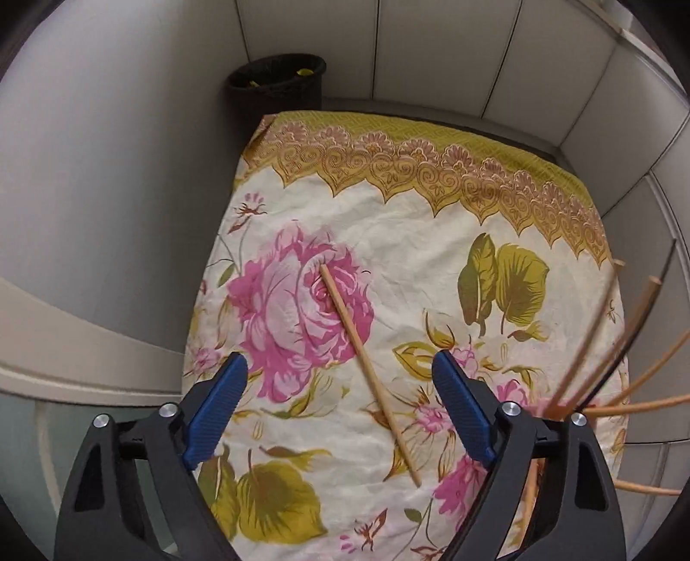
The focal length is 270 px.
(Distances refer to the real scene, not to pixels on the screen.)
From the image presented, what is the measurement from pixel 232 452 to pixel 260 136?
41.4 cm

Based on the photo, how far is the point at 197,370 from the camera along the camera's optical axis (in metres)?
0.23

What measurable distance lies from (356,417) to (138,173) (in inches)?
19.12

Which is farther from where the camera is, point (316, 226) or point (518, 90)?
point (518, 90)

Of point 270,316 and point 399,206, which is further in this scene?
point 399,206

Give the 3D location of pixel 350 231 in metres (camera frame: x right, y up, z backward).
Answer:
(0.011, 0.057, -0.278)

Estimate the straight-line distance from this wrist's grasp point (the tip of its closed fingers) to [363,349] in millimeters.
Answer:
113

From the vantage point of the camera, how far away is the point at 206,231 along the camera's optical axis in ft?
1.95

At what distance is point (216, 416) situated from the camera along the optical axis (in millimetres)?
78

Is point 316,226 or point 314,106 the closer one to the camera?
point 316,226

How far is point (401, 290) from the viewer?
25.8 cm

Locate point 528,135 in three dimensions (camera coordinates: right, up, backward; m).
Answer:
(0.750, 0.597, -0.732)

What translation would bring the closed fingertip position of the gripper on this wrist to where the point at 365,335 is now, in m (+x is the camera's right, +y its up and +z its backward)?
(0.022, -0.010, -0.115)

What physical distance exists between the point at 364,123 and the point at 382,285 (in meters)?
0.26

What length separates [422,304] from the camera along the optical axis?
0.835 ft

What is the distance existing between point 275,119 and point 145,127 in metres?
0.24

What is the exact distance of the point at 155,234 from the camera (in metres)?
0.41

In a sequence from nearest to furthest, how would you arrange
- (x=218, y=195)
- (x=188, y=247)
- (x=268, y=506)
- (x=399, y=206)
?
1. (x=268, y=506)
2. (x=399, y=206)
3. (x=188, y=247)
4. (x=218, y=195)

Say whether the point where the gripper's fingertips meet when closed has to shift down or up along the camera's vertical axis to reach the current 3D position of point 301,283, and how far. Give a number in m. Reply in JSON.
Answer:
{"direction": "up", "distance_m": 0.038}

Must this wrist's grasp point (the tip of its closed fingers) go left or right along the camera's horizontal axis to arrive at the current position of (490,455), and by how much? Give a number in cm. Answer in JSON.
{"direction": "right", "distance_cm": 4.1}

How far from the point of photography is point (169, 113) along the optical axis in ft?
1.17

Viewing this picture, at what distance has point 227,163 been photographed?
645 mm

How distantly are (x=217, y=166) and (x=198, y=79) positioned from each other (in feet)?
0.81

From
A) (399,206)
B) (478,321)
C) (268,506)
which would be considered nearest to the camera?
(268,506)

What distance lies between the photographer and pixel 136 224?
0.35 metres

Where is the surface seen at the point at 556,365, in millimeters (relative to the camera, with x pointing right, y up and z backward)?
(258, -95, -227)

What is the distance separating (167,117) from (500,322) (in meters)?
0.64
